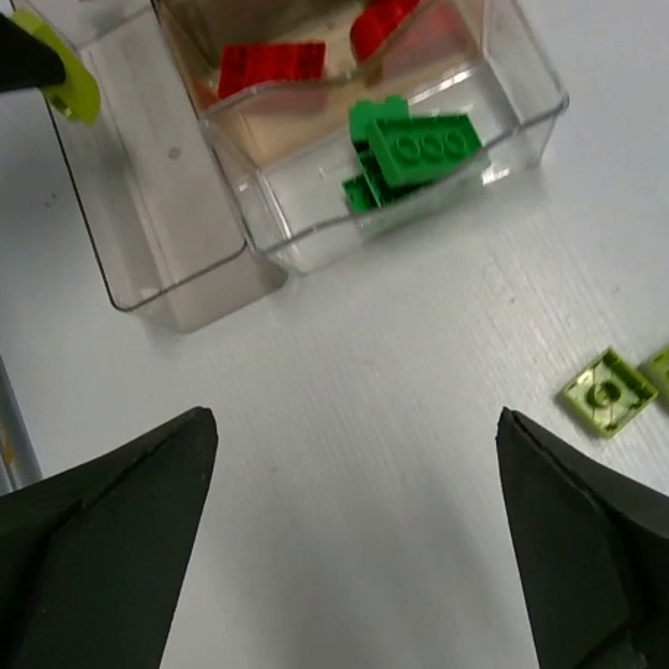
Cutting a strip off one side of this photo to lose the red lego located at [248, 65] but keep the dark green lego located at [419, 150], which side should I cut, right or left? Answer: left
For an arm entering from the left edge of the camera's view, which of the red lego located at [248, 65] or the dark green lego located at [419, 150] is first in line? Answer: the red lego
